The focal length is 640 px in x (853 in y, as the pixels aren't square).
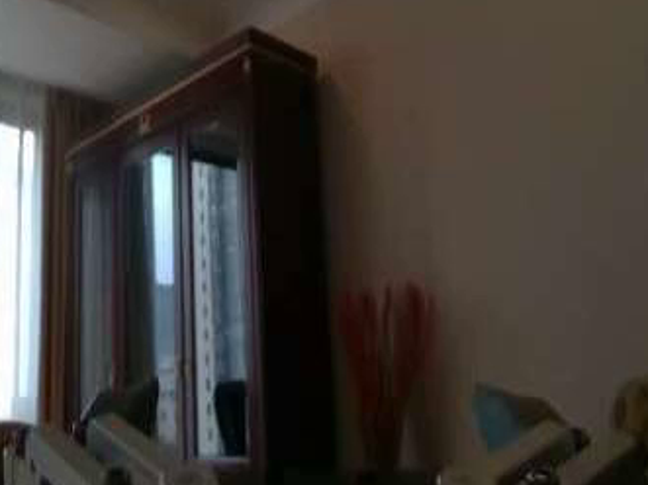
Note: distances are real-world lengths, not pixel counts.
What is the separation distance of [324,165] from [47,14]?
139.9 centimetres

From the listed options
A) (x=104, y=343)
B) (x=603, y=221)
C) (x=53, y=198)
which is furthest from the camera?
(x=53, y=198)

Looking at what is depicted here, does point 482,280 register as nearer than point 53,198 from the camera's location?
Yes

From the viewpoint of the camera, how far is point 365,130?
8.976 ft

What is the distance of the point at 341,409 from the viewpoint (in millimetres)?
2715

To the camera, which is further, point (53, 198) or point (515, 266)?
point (53, 198)

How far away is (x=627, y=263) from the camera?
6.697 feet

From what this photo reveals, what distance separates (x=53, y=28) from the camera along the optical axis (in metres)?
2.950

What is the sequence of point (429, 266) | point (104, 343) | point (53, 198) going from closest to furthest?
point (429, 266)
point (104, 343)
point (53, 198)

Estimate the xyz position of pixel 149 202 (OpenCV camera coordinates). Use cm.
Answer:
(-85.2, -15.0, 304.4)

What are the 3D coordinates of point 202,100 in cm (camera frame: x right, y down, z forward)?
(-54.0, -47.4, 276.6)

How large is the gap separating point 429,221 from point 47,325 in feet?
7.259

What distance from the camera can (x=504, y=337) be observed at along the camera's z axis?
2.278m

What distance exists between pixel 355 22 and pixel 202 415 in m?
1.442

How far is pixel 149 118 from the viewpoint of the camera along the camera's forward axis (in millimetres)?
3016

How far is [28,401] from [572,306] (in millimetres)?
2780

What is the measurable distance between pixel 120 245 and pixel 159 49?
0.790 m

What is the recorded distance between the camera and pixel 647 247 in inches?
79.07

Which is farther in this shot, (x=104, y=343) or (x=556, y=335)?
(x=104, y=343)

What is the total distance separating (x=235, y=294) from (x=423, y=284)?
29.66 inches

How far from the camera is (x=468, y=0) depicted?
8.080ft

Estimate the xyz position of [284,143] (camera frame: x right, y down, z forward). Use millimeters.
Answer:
(-171, -319, 2690)

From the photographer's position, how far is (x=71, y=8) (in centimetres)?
281.9
